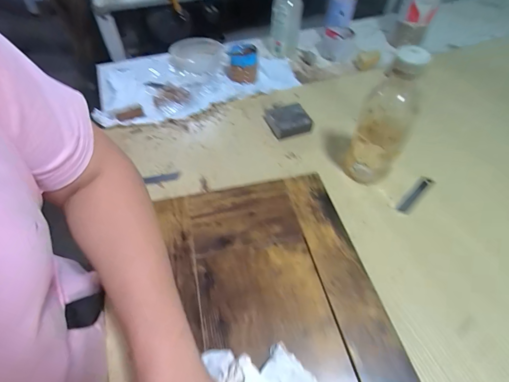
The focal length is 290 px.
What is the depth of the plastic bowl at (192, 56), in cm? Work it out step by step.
Edge pixels: (168, 52), (224, 52)
Physical span ≈ 13.9 cm
Apparent span = 224 − 168 = 56 px
Distance from the camera = focal length × physical span / apparent span = 290 × 13.9 / 56 = 72.0 cm
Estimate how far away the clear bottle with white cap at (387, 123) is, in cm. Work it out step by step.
Edge pixels: (417, 46), (358, 182)
Physical span ≈ 21.8 cm
Apparent span = √((417 − 358)² + (182 − 46)²) = 148 px
Distance from the camera = focal length × physical span / apparent span = 290 × 21.8 / 148 = 42.7 cm
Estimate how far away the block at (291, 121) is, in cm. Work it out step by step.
Edge pixels: (268, 126), (308, 115)
Physical span ≈ 8.2 cm
Apparent span = √((308 − 268)² + (126 − 115)²) = 41 px
Distance from the camera = focal length × physical span / apparent span = 290 × 8.2 / 41 = 58.0 cm
